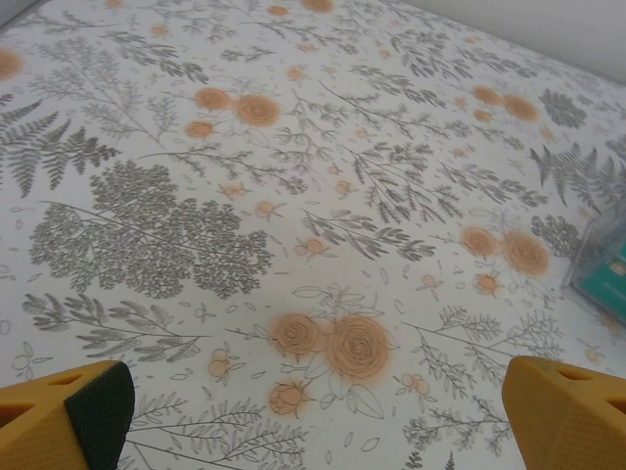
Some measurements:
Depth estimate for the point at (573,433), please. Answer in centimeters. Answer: ~7.0 centimeters
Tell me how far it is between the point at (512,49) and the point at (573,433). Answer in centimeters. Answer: ~53.9 centimeters
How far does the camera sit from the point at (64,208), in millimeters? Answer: ~263 millimeters
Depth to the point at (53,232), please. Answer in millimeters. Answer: ~253 millimeters
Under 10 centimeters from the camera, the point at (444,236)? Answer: no
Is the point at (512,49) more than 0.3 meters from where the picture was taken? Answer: yes
